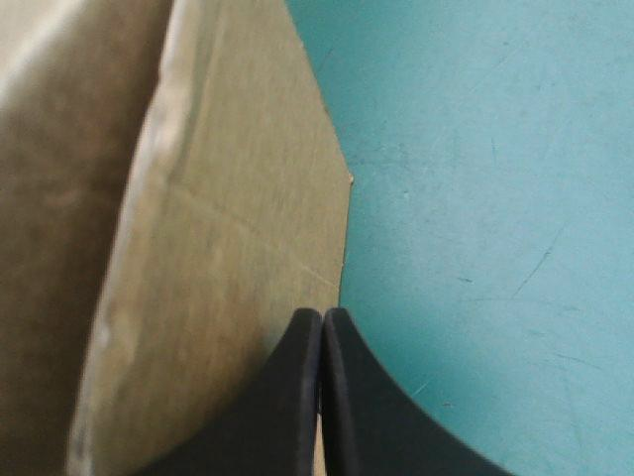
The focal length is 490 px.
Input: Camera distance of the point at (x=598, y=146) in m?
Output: 0.228
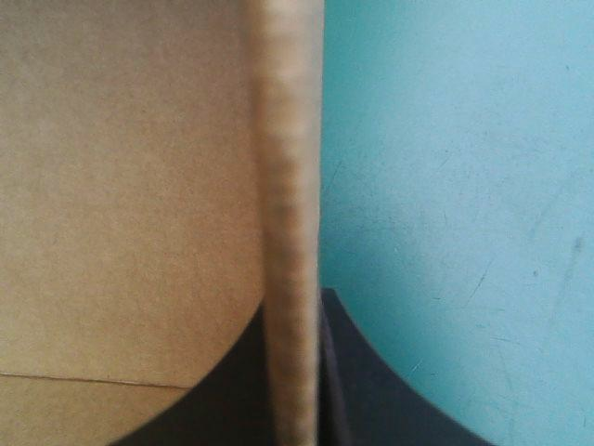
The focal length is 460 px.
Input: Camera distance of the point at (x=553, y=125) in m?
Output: 0.367
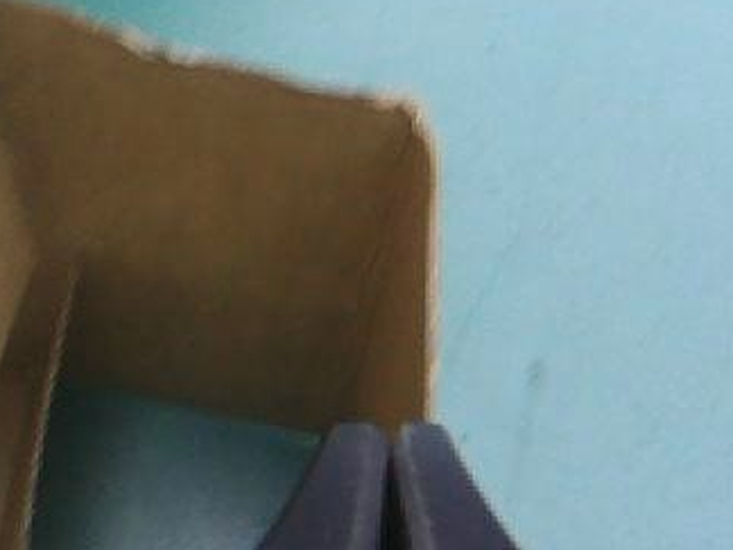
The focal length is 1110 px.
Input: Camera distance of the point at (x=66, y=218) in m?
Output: 0.313
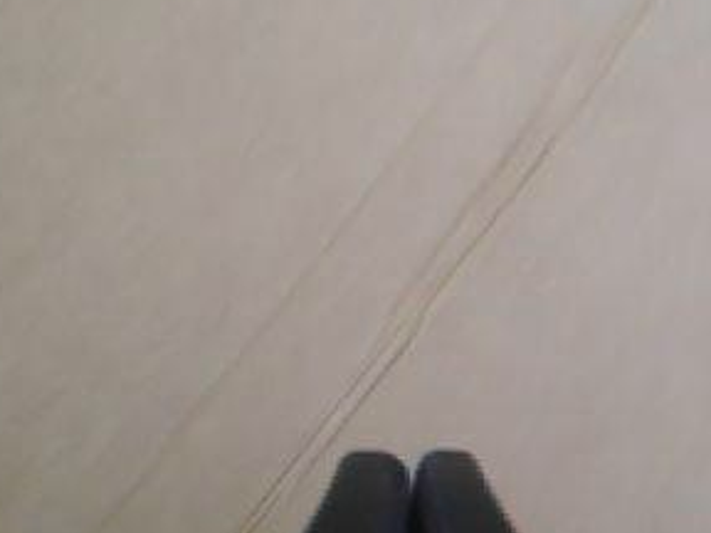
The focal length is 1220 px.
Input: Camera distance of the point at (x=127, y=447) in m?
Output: 0.216
